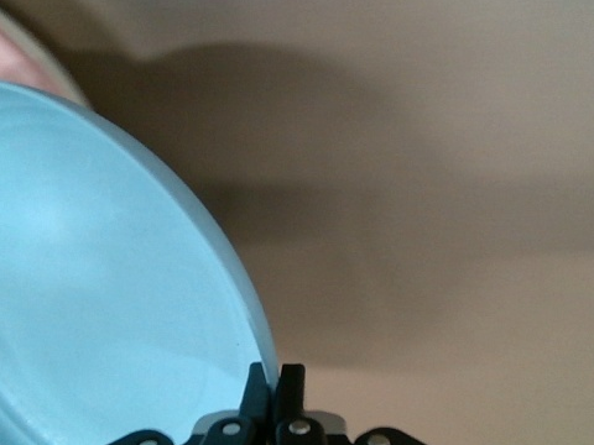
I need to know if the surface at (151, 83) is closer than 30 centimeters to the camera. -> Yes
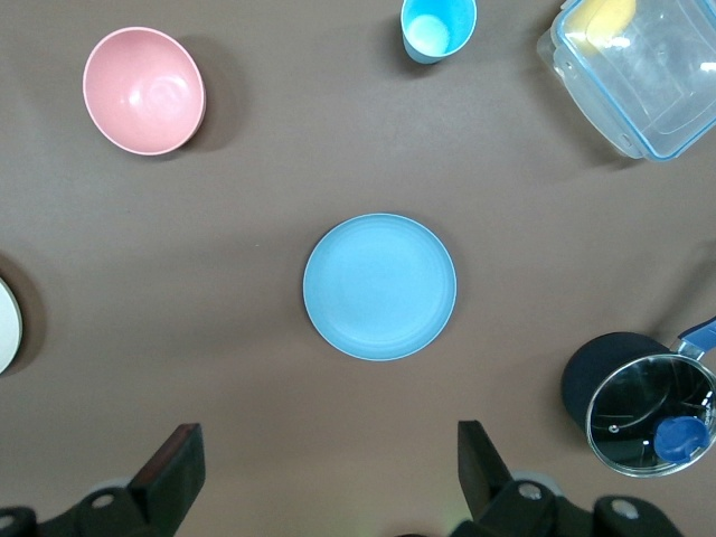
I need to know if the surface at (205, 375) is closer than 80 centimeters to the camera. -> Yes
